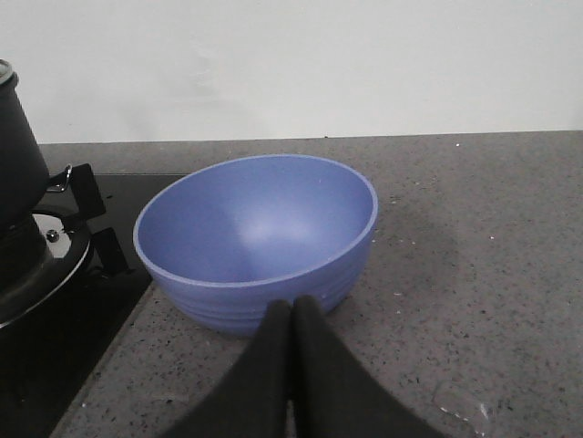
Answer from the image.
### How far is the spot at (496, 125) from the bowl at (260, 237)? Use a full sentence.
The 3D distance between the spot at (496, 125) and the bowl at (260, 237) comes to 0.329 metres.

### Please compare the bowl at (260, 237) and the spot at (362, 375) and say which is nearer to the camera. Use a full sentence.
Between the spot at (362, 375) and the bowl at (260, 237), the nearer to the camera turns out to be the spot at (362, 375).

### What distance is the spot at (549, 109) from the camera at? Use a full sentence.
From the lens, the spot at (549, 109) is about 0.498 metres away.

### What's the depth to the spot at (267, 63)? Use a full sentence.
The z-distance from the camera to the spot at (267, 63) is 0.511 metres.

